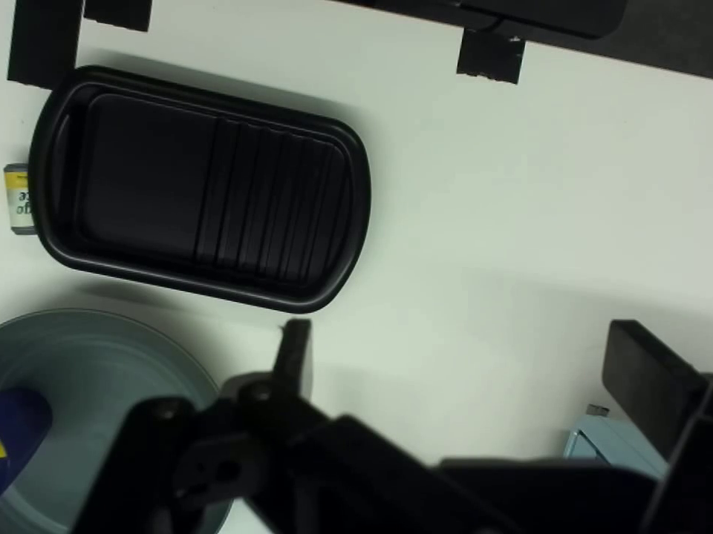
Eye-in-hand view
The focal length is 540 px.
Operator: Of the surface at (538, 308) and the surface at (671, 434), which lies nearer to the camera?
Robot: the surface at (671, 434)
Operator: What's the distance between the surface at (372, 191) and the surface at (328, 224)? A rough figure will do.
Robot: 4 cm
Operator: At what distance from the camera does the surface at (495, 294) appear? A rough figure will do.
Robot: 46 cm
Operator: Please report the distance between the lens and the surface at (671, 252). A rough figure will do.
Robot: 46 cm
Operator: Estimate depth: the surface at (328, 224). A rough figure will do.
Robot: 44 cm
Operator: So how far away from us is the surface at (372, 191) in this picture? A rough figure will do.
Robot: 44 cm
